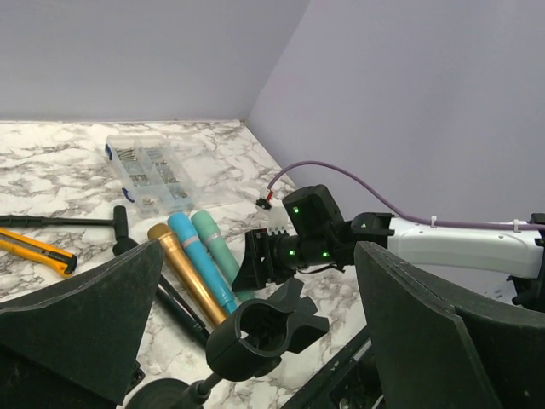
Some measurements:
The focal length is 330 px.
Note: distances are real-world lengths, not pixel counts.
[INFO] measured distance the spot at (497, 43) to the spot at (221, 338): 78cm
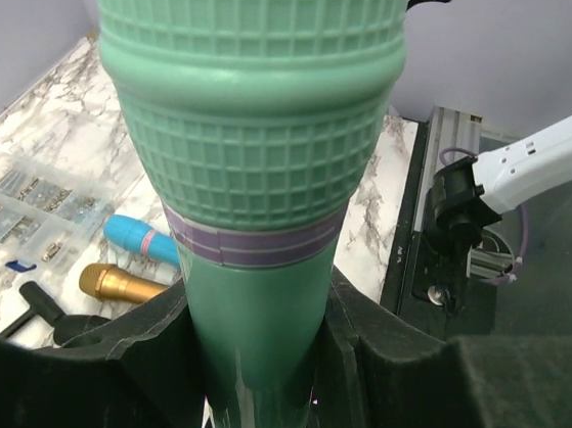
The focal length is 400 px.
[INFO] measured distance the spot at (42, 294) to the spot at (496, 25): 76cm
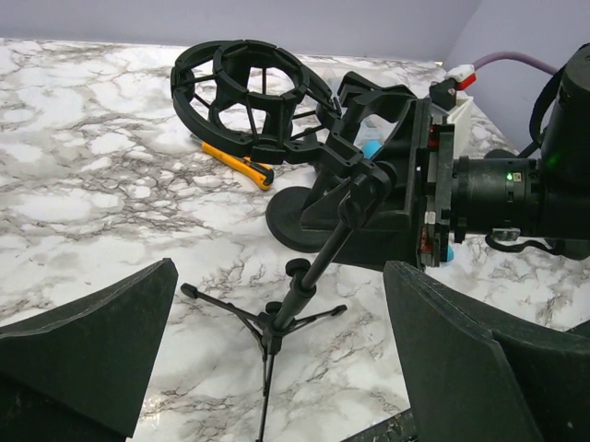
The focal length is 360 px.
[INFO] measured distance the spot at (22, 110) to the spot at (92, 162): 13cm
